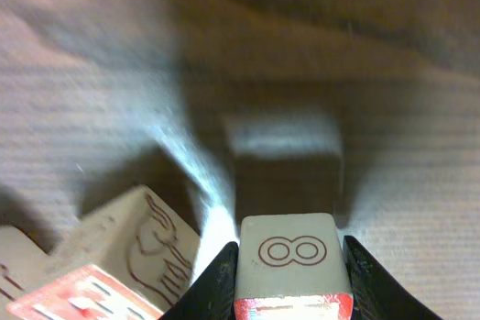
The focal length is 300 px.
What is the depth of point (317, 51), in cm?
7.3
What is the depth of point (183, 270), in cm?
8.8
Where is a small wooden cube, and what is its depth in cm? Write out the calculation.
Location: (289, 253)
Edges: (236, 268), (345, 268)
Span in the image = 345 - 236 = 109 px
Real span ≈ 2.9 cm
Depth = focal length × real span / span in the image = 300 × 2.9 / 109 = 8.0 cm
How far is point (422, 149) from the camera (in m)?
0.088
